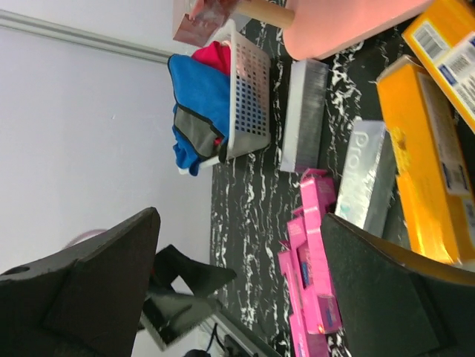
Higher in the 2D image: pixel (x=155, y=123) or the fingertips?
pixel (x=155, y=123)
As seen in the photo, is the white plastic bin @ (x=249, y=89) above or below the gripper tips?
above
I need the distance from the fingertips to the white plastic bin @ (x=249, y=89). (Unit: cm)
approx. 43.3 cm
